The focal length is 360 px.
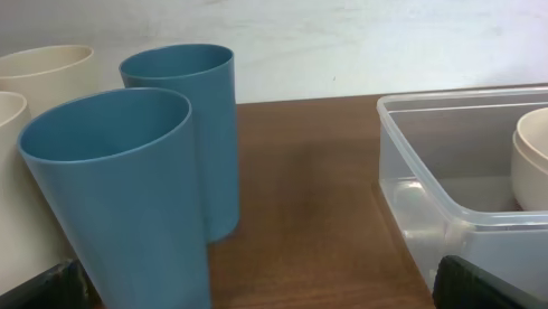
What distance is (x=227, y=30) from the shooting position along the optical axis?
0.581 metres

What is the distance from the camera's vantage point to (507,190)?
39.1 centimetres

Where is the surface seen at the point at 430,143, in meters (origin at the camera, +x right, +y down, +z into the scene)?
(0.166, -0.012, 0.391)

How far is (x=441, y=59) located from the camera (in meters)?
0.622

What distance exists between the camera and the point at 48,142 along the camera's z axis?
0.214 meters

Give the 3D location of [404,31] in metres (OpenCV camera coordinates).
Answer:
(0.213, -0.201, 0.595)

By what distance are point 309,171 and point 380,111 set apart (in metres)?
0.126

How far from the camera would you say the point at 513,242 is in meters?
0.231

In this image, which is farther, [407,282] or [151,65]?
[151,65]

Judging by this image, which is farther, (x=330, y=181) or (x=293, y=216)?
(x=330, y=181)

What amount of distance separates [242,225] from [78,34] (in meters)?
0.440

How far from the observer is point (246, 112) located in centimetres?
59.5

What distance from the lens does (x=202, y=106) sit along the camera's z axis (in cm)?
27.5

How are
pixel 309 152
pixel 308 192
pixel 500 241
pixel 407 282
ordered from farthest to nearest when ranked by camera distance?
pixel 309 152 > pixel 308 192 > pixel 407 282 > pixel 500 241

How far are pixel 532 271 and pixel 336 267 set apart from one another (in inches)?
5.50

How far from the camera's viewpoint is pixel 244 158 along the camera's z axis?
47.2cm

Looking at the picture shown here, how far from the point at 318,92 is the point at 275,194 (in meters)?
0.293

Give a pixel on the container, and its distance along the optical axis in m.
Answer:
[432, 215], 0.254 m
